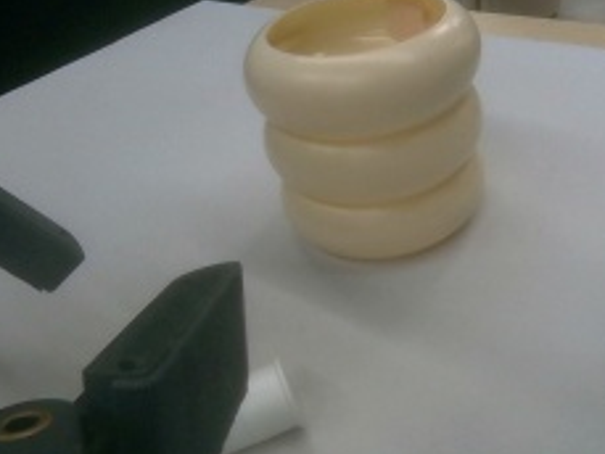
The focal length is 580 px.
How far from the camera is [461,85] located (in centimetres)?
23.5

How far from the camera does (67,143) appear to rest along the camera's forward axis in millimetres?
446

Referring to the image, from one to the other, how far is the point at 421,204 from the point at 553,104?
0.164 m

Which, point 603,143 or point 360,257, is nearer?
point 360,257

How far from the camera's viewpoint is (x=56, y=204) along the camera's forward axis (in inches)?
14.93

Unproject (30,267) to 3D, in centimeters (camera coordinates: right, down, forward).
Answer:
(-9.7, 1.5, 22.1)

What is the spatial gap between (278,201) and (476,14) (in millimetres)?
352

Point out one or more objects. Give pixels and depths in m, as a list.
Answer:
- tube (268, 410): 0.199 m
- cup (371, 122): 0.226 m

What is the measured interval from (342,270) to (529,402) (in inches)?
4.31

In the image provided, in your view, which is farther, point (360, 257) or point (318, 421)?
point (360, 257)

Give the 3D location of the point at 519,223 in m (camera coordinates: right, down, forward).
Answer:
(0.108, -0.002, 0.276)

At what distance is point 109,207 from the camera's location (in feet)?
1.199

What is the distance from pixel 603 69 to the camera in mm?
380

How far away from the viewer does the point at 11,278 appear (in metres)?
0.327

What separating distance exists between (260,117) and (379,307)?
0.213 meters

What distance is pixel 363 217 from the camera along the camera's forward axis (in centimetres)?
25.7

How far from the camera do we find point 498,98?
14.83 inches
